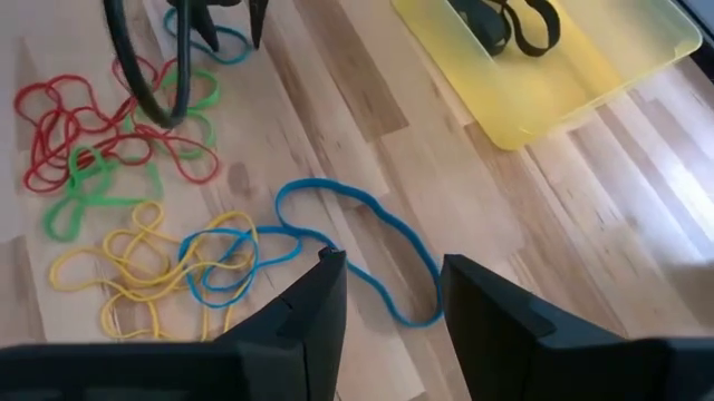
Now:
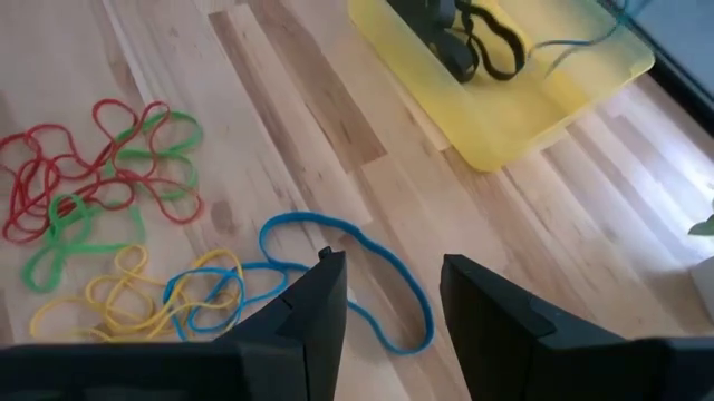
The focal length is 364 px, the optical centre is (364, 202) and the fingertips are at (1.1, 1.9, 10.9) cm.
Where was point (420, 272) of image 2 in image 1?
[434, 247]
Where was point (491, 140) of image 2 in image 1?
[516, 118]
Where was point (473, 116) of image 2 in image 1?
[500, 92]
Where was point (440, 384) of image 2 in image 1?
[447, 361]
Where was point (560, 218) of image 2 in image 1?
[581, 202]
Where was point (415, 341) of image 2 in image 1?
[425, 315]
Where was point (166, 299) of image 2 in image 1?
[181, 256]
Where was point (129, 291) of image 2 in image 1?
[146, 246]
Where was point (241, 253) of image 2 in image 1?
[256, 216]
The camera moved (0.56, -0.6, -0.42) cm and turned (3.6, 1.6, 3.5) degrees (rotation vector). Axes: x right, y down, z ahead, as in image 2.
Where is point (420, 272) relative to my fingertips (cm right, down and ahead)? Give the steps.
In image 1: (434, 247)
Lens distortion: small
Without the rotation = (434, 247) rotated by (-3.6, -1.6, -3.5) degrees = (427, 266)
Disparity in x = 427 − 420 = 7 px, too small to triangulate
Depth by eye ≈ 29.0 cm
Right of the camera = (x − centre x) × depth / focal length = (420 − 364) × 29.0 / 364 = 4.5 cm
Down from the camera = (y − centre y) × depth / focal length = (272 − 202) × 29.0 / 364 = 5.6 cm
Offset = (right, down, depth) − fingertips = (4.5, 5.6, 29.0) − (1.1, 1.9, 10.9) = (3.4, 3.7, 18.1) cm
Between the fingers? no
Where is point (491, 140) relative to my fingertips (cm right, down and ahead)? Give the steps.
In image 1: (516, 118)
Lens distortion: small
Without the rotation = (516, 118) rotated by (-3.6, -1.6, -3.5) degrees = (498, 134)
Disparity in x = 498 − 491 = 7 px, too small to triangulate
Depth by eye ≈ 28.3 cm
Right of the camera = (x − centre x) × depth / focal length = (491 − 364) × 28.3 / 364 = 9.9 cm
Down from the camera = (y − centre y) × depth / focal length = (140 − 202) × 28.3 / 364 = -4.8 cm
Offset = (right, down, depth) − fingertips = (9.9, -4.8, 28.3) − (1.1, 1.9, 10.9) = (8.8, -6.7, 17.4) cm
Between the fingers? no
